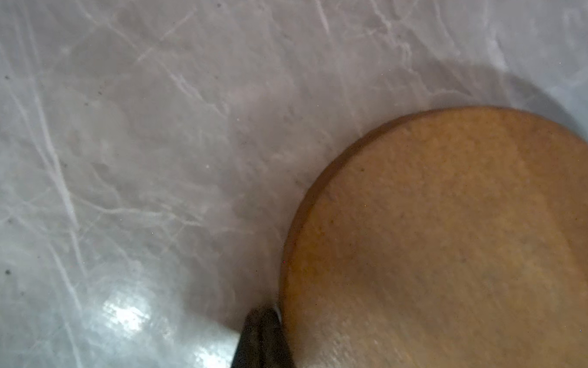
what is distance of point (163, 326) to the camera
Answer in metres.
0.097 metres

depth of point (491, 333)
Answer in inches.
3.8 inches

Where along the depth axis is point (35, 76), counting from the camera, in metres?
0.078 metres

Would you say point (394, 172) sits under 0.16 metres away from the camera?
yes

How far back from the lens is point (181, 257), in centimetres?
9.3 centimetres

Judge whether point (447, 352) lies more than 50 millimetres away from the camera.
yes

